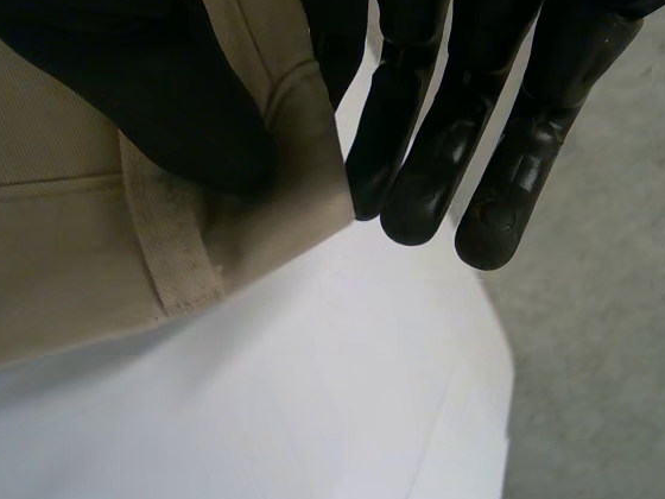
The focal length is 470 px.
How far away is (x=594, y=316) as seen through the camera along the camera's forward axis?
0.601 metres

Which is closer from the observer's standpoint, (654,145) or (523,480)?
(654,145)

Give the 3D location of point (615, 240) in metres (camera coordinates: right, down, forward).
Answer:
(0.347, -0.011, 0.562)

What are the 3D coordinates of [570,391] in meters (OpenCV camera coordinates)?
(0.337, 0.201, 0.648)

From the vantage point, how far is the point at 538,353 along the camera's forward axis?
64.9 cm

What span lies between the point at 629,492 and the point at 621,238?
389 mm

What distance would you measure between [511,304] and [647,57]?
0.333 metres

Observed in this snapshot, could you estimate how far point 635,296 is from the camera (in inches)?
22.55

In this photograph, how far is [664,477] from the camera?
2.068 feet

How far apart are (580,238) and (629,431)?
0.291m

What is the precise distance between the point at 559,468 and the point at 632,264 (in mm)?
341

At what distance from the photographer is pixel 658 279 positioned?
55.6cm

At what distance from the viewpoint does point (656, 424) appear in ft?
2.010

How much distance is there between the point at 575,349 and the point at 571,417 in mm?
112

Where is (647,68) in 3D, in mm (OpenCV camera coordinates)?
(341, -196, 495)

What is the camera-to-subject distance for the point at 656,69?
1.615ft

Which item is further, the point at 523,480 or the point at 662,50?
the point at 523,480

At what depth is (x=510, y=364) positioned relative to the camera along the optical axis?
2.186 ft

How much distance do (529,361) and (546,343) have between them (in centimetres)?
3.9

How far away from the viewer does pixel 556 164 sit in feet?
1.845
